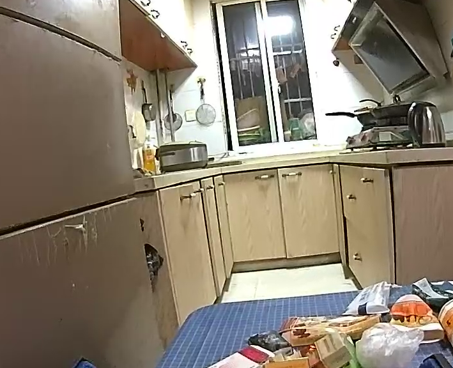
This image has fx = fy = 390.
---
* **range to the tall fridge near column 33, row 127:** 0.58 m.
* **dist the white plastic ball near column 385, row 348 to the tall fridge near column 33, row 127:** 0.60 m.
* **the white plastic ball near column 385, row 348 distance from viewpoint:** 0.38 m.
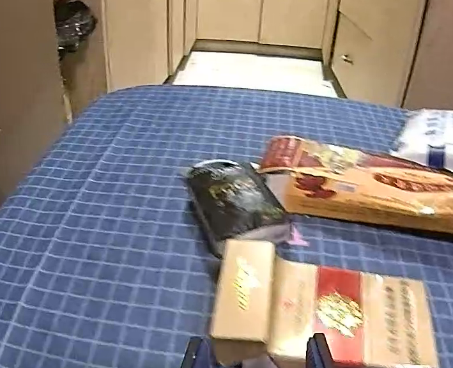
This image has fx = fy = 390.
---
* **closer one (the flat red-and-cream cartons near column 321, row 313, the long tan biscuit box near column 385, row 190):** The flat red-and-cream cartons.
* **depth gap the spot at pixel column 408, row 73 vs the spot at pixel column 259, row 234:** 0.73 m.
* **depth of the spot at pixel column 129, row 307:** 0.19 m.
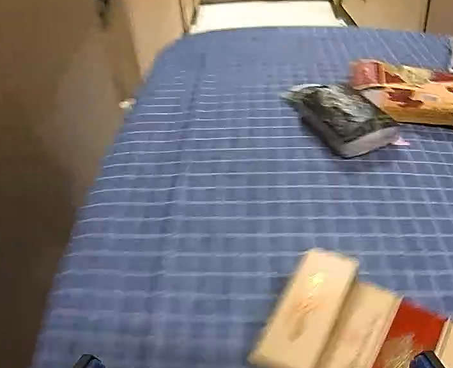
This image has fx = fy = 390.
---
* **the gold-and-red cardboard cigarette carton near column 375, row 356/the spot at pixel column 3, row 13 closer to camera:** The gold-and-red cardboard cigarette carton near column 375, row 356.
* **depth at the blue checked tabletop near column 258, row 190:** 0.24 m.
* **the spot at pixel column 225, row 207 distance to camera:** 0.23 m.
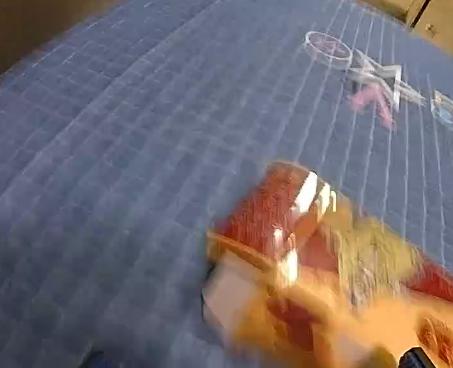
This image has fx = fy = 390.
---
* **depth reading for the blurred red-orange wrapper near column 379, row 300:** 0.12 m.
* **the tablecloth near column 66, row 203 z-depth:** 0.15 m.
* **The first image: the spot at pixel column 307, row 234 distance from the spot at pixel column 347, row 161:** 0.96 m.
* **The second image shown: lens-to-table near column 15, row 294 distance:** 0.19 m.
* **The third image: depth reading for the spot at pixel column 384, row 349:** 0.13 m.
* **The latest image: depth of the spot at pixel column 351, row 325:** 0.11 m.
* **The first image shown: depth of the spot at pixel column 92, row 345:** 0.66 m.
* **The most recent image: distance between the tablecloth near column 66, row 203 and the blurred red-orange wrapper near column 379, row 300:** 0.13 m.
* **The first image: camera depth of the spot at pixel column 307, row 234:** 2.79 m.
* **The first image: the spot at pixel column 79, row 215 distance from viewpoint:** 0.69 m.
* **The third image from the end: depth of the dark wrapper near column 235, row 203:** 0.23 m.
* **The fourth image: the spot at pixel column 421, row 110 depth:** 0.28 m.
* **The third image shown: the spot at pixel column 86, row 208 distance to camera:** 0.25 m.
